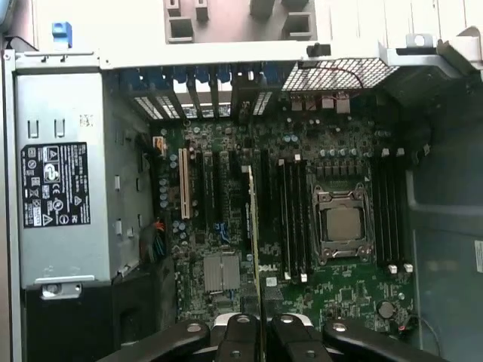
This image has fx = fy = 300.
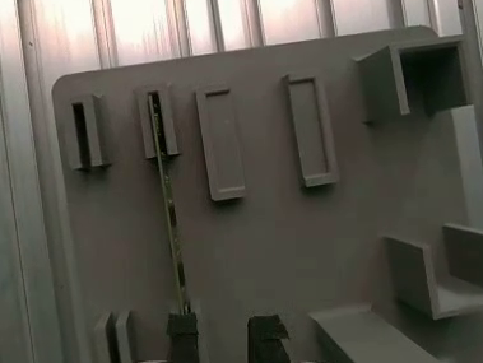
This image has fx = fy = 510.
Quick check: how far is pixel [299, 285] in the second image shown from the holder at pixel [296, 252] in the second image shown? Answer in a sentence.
The direct distance between pixel [299, 285] in the second image shown and the holder at pixel [296, 252] in the second image shown works out to 0.7 inches.
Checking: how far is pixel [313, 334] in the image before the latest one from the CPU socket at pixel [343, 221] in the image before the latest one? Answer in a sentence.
The distance from pixel [313, 334] in the image before the latest one to the CPU socket at pixel [343, 221] in the image before the latest one is 11.4 inches.
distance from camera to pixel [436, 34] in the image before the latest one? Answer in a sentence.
The distance from the camera to pixel [436, 34] in the image before the latest one comes out to 16.6 inches.
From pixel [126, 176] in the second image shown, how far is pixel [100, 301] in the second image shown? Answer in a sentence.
The Euclidean distance from pixel [126, 176] in the second image shown to pixel [100, 301] in the second image shown measures 2.6 inches.
